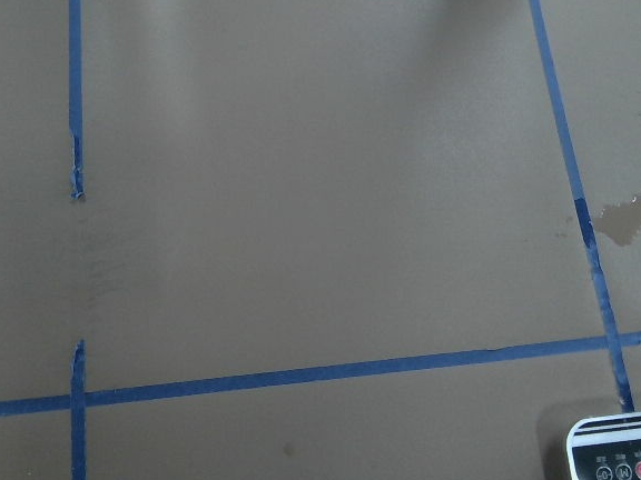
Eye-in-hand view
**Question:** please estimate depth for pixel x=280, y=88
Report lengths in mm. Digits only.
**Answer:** 428

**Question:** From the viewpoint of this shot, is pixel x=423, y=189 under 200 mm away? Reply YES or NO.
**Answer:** NO.

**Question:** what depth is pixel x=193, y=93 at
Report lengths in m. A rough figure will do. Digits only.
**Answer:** 0.42

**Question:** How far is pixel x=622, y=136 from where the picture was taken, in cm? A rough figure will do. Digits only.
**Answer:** 45

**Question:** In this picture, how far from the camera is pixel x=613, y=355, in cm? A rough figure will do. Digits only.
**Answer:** 40

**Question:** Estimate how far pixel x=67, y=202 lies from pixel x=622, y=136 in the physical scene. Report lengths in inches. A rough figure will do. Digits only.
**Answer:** 18

